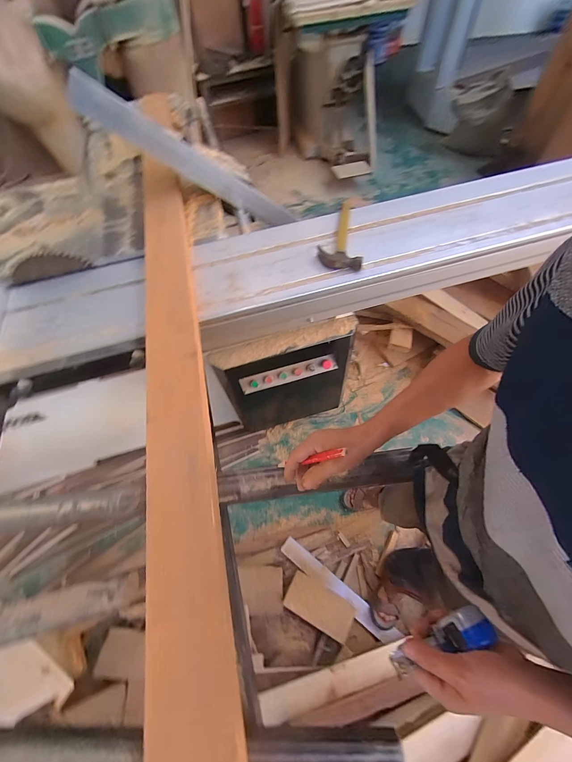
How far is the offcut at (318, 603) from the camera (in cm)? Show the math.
Edge pixels: (289, 585), (351, 627)
True size ≈ 27.4 cm
Size in the image = √((351 - 289)² + (627 - 585)²) = 75 px
Focal length ≈ 300 px
Depth = focal length × true size / size in the image = 300 × 27.4 / 75 = 109.6 cm
